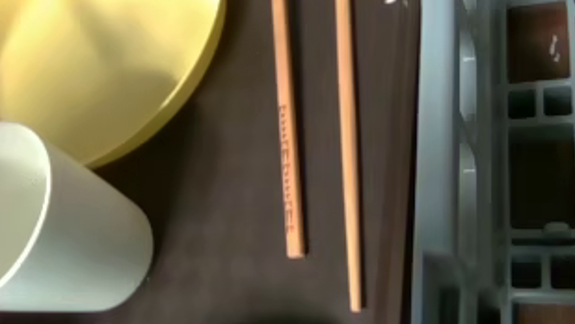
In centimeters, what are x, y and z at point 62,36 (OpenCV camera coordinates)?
(-14.1, -7.9, 38.7)

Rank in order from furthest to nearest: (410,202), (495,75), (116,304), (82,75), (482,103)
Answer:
(82,75) → (116,304) → (410,202) → (495,75) → (482,103)

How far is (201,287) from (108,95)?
0.13 metres

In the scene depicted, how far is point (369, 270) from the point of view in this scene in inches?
9.83

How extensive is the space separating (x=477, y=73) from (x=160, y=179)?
180 millimetres

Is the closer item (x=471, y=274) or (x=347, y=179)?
(x=471, y=274)

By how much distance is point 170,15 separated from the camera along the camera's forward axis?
352 mm

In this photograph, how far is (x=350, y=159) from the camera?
0.876 ft

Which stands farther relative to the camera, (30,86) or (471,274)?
(30,86)

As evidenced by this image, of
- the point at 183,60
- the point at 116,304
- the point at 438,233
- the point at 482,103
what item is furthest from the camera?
the point at 183,60

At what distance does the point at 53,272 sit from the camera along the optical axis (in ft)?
0.77

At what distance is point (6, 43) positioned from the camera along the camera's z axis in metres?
0.40

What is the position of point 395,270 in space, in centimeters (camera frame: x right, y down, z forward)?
(4.4, 4.5, 24.5)

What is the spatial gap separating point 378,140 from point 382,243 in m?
0.05

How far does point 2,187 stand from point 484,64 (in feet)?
0.67

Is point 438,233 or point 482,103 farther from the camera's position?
point 482,103

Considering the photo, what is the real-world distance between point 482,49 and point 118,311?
208 millimetres

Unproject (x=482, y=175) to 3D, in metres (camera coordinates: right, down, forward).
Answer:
(0.061, 0.004, 0.184)

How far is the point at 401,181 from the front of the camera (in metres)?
0.26

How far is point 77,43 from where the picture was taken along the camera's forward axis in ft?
1.24

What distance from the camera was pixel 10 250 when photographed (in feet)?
0.85

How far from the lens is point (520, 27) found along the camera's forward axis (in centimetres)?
25.7

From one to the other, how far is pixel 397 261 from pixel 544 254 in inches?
2.28
